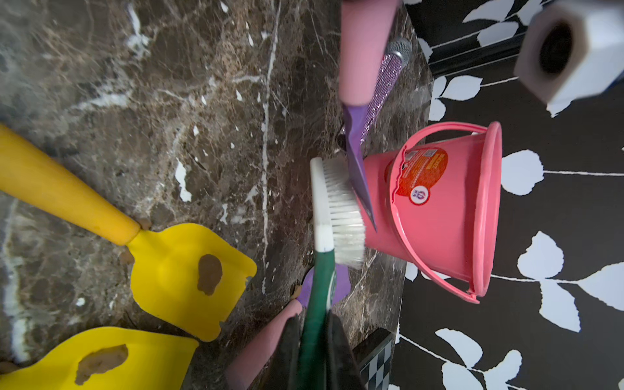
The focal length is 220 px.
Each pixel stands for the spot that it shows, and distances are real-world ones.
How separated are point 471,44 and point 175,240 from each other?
2.627 ft

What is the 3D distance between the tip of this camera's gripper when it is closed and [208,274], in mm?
129

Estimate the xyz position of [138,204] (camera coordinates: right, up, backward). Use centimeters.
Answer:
(-12.6, -0.3, -16.2)

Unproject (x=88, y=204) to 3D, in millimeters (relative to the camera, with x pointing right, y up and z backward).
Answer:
(-129, -2, -128)

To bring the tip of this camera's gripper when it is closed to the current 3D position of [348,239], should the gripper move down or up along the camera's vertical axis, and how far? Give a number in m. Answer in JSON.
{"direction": "up", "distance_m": 0.031}

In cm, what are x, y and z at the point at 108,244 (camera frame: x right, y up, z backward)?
(-13.9, -2.8, -15.1)

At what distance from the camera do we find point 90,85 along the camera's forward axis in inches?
5.47

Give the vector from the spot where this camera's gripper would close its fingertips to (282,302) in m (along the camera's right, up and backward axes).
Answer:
(-0.033, -0.067, -0.175)

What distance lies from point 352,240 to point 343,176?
47 mm

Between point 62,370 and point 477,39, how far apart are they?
0.883 m

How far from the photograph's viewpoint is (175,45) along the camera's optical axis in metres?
0.170

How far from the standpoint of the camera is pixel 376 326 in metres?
0.471

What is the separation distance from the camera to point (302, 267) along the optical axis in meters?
0.292

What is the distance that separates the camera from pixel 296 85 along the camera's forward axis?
0.862 feet

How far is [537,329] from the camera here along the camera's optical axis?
1.436 feet

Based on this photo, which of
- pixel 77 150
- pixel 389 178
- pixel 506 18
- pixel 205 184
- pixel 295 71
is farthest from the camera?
pixel 506 18

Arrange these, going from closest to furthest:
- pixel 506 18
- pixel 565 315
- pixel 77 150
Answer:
pixel 77 150 < pixel 565 315 < pixel 506 18

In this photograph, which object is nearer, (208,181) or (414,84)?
(208,181)

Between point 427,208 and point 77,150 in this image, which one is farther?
point 427,208

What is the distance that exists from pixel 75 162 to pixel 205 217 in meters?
0.088

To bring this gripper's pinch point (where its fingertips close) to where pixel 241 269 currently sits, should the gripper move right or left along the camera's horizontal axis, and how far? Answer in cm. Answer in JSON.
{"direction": "left", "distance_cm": 6.4}

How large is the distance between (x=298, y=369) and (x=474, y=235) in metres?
0.229

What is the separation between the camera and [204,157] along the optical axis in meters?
0.193

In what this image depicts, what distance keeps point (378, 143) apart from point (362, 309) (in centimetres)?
30.1

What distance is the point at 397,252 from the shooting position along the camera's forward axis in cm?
32.9

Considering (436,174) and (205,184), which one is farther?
(436,174)

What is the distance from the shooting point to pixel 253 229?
0.234 meters
